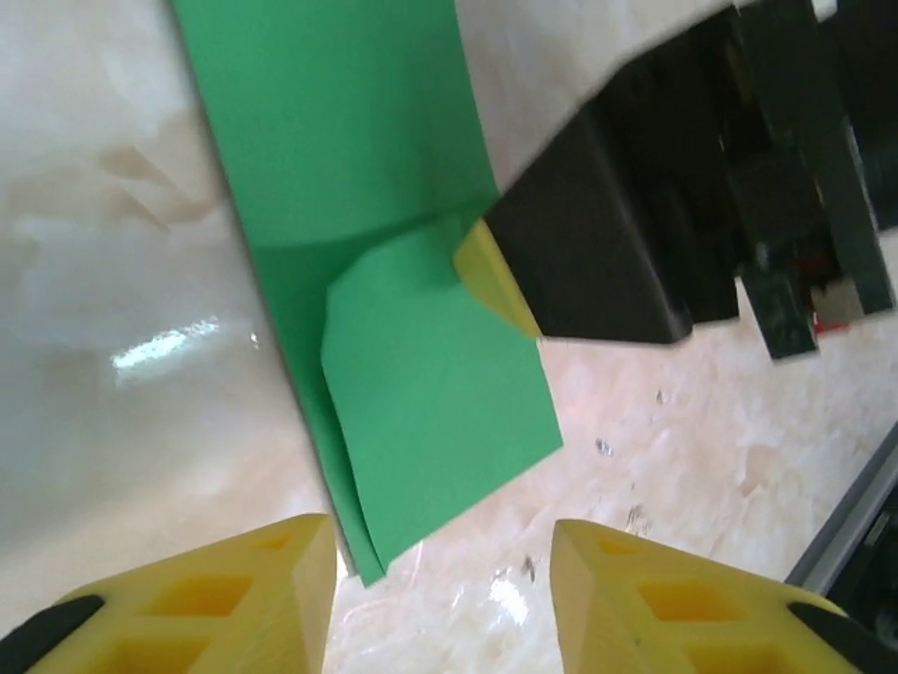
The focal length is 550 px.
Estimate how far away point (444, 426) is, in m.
0.179
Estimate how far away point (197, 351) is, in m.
0.136
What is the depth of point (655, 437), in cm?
24.8
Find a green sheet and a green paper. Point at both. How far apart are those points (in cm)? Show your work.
Green sheet: at (341, 108), depth ≈ 16.2 cm
Green paper: at (438, 386), depth ≈ 17.8 cm
Gap in the image plane ≈ 8.8 cm
Depth gap = 17.8 - 16.2 = 1.6 cm
Straight-line distance = √(gap in the image plane² + depth gap²) = √(8.8² + 1.6²) = 8.9 cm
